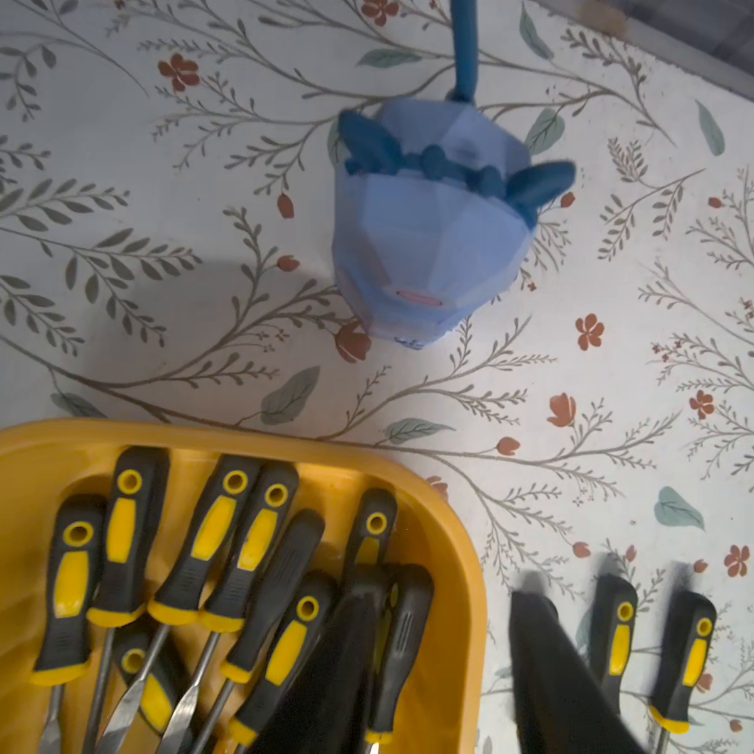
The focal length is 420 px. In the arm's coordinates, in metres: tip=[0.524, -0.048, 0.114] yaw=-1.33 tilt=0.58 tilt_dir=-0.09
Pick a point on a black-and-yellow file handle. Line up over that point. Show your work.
Black-and-yellow file handle: at (262, 522)
Where the gripper would land: (394, 522)
Gap right in the picture: about -0.052 m
Gap up in the picture: about 0.002 m
Picture right, in the arm's axes = (cos(yaw), sin(yaw)) = (cos(-1.33), sin(-1.33)) = (0.238, -0.971)
Picture up, in the arm's axes = (-sin(yaw), cos(yaw)) = (0.971, 0.238)
Move = gap right * picture right + gap up * picture up = -0.052 * (0.238, -0.971) + 0.002 * (0.971, 0.238) = (-0.010, 0.051) m
Target = tip + move = (0.524, -0.048) + (-0.010, 0.051) = (0.514, 0.003) m
Distance to move = sqrt((-0.010)^2 + 0.051^2) = 0.052 m
Lined up before moving (within 0.02 m)? 0.052 >= 0.02, so no
